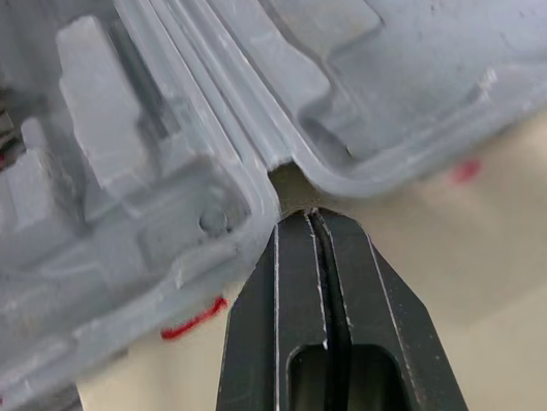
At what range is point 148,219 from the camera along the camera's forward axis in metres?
0.116

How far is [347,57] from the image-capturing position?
12.4 centimetres

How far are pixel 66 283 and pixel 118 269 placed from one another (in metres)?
0.016

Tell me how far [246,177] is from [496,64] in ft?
0.261

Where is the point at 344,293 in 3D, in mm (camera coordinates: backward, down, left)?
(-65, 14, -11)

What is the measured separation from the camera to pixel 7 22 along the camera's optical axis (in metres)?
0.161

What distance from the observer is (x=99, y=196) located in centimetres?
12.1

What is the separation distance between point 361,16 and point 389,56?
18 millimetres

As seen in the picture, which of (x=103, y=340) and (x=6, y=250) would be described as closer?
(x=103, y=340)

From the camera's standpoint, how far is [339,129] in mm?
114

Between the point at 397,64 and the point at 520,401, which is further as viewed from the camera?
the point at 397,64

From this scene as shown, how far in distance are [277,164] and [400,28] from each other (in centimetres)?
6.4

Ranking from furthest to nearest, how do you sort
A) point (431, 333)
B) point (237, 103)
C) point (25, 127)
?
point (25, 127) → point (237, 103) → point (431, 333)

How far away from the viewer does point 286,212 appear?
110mm

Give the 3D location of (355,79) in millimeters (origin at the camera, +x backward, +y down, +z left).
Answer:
(-121, -38, -24)

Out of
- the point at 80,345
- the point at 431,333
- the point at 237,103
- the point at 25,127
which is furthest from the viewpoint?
the point at 25,127

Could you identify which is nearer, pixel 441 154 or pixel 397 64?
pixel 441 154

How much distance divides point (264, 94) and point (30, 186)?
2.87 inches

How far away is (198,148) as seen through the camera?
116mm

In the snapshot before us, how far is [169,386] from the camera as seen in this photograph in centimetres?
10.3

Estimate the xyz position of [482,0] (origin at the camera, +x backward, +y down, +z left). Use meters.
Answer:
(-0.125, -0.064, -0.065)

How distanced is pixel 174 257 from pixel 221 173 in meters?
0.026

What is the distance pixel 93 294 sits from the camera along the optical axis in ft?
0.366
